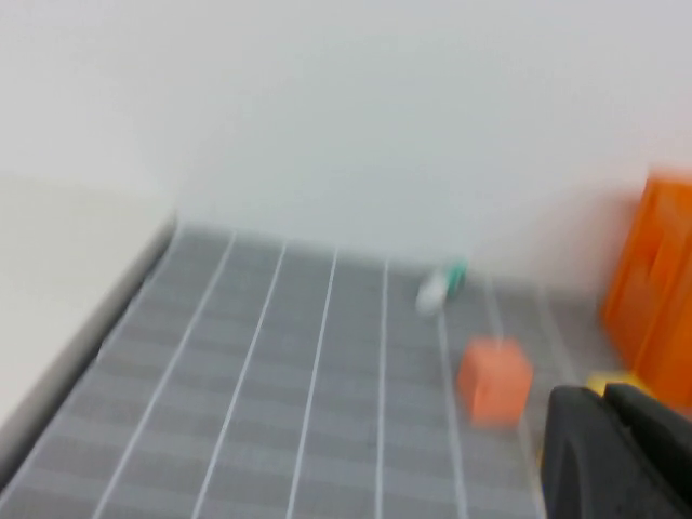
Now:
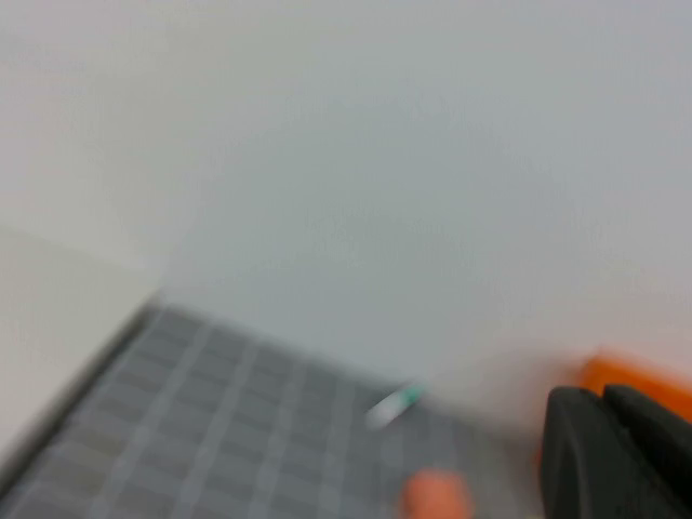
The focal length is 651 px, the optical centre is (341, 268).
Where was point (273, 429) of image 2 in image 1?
[314, 330]
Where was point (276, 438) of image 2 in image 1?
[319, 338]
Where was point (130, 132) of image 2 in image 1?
[99, 48]
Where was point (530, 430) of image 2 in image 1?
[589, 290]
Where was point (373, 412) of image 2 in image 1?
[417, 298]
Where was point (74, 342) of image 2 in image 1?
[88, 277]
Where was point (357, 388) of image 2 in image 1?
[396, 279]
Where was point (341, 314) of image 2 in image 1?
[364, 204]
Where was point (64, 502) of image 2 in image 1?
[107, 431]
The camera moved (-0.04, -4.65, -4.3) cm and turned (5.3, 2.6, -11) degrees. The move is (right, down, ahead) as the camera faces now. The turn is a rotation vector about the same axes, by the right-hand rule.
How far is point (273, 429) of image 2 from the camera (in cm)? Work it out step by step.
Match in image 1: (314, 330)
Lens distortion: small
With the camera's turn undone = (314, 330) rotated by (-5.3, -2.6, 11) degrees = (267, 382)
Parallax in y = 382 - 429 = -47 px
Pixels from centre = 382 - 268 = 114 px
Depth = (focal length * move down - pixels from centre * move ahead) / parallax = (651 * (-4.65) - 114 * (-4.3)) / (-47) = (-3027.15 - (-490.2)) / (-47) = -2536.95 / (-47) = 54.0 cm
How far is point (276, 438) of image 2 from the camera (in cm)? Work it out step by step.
Match in image 1: (319, 338)
Lens distortion: small
With the camera's turn undone = (319, 338) rotated by (-5.3, -2.6, 11) degrees = (270, 391)
Parallax in y = 391 - 438 = -47 px
Pixels from centre = 391 - 268 = 123 px
Depth = (focal length * move down - pixels from centre * move ahead) / parallax = (651 * (-4.65) - 123 * (-4.3)) / (-47) = (-3027.15 - (-528.9)) / (-47) = -2498.25 / (-47) = 53.2 cm
